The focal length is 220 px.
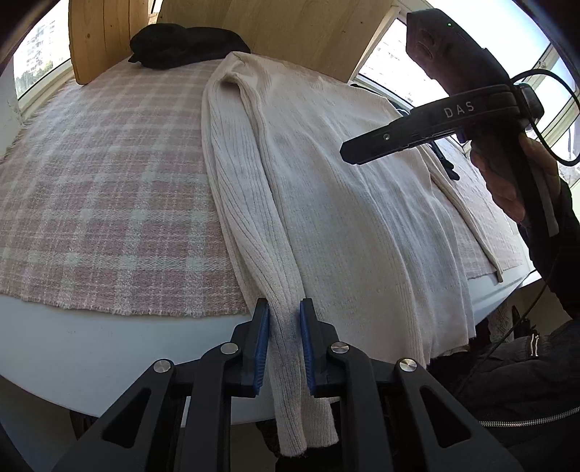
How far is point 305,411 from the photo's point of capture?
0.107 m

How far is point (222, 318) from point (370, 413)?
0.108 m

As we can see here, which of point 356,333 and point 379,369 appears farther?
point 356,333

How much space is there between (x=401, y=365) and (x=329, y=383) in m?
0.028

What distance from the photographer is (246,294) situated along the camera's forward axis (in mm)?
143

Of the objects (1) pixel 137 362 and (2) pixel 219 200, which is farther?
(2) pixel 219 200

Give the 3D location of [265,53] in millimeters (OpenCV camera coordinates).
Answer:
(-54, -469, 394)

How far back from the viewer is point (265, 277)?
135 mm

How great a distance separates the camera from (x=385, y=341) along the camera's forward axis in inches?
6.12

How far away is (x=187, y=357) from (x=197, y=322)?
24 millimetres

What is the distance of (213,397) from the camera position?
51 millimetres

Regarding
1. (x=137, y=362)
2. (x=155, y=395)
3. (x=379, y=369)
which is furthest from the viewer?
(x=137, y=362)

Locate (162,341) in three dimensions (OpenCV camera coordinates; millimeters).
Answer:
(-76, 58, 110)

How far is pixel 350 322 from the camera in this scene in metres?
0.157

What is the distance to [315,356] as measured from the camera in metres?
0.076

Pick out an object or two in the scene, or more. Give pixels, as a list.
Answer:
- cream ribbed sweater (344, 203)
- black garment (185, 45)
- pink plaid cloth (101, 203)
- wooden board (290, 28)

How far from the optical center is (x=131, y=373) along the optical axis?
9.1 centimetres
